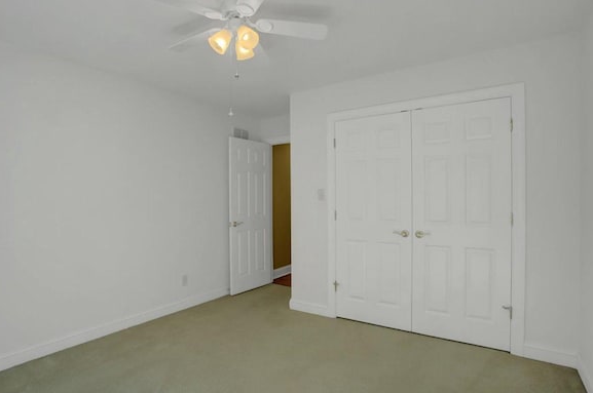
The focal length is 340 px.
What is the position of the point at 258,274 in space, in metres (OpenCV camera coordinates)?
(-0.55, 1.13, 4.86)

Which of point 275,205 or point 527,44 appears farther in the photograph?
point 275,205

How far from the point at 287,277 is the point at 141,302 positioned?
251 centimetres

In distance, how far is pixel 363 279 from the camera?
3.51 meters

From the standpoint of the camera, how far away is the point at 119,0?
6.75 ft

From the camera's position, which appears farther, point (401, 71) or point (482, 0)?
point (401, 71)

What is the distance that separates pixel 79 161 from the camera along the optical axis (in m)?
3.00

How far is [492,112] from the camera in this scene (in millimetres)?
2883

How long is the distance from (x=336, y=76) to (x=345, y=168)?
939 millimetres

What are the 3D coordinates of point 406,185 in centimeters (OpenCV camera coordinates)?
(104, -11, 326)

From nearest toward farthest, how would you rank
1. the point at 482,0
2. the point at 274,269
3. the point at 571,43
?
the point at 482,0 → the point at 571,43 → the point at 274,269

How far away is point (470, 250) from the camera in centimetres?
298

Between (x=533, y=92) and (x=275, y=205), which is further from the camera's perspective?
(x=275, y=205)

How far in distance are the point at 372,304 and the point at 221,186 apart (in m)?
2.38

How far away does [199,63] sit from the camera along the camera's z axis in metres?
3.00

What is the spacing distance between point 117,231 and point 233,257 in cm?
156

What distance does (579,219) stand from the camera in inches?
101

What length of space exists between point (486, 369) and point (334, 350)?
1130 millimetres

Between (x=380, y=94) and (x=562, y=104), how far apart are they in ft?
4.71

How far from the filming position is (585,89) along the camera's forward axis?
7.98ft

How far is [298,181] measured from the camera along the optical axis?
3.91 m

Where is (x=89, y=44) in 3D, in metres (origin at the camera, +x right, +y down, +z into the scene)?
(-1.63, -1.20, 2.63)

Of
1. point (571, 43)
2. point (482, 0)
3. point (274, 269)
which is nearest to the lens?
point (482, 0)
